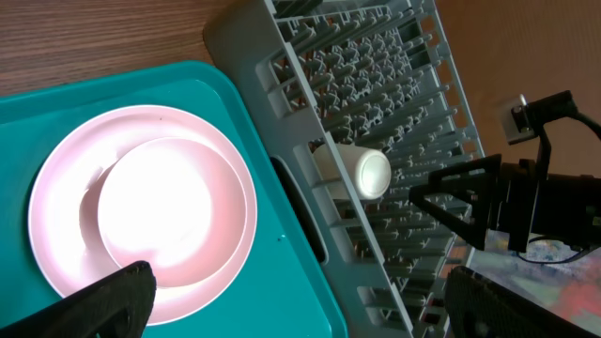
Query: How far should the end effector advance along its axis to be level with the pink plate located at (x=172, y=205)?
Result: 16.9 centimetres.
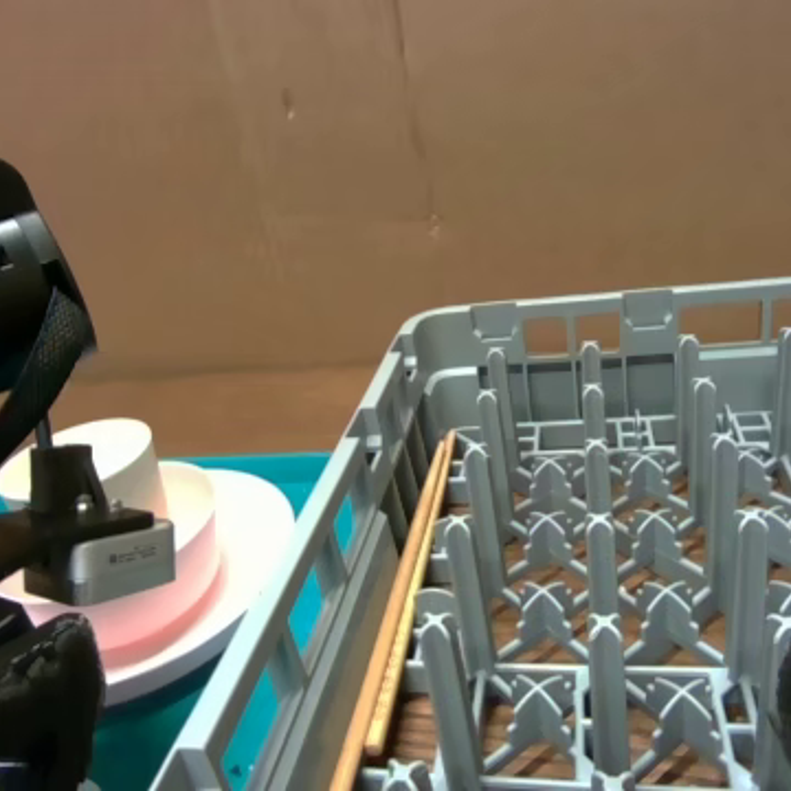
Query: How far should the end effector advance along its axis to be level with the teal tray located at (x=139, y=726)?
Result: 15.5 centimetres.
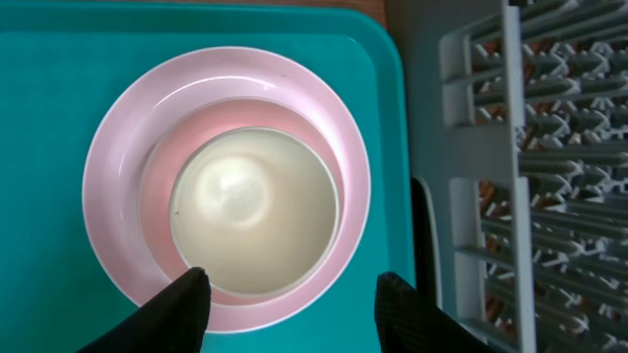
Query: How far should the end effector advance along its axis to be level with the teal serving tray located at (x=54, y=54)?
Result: 14.4 centimetres.
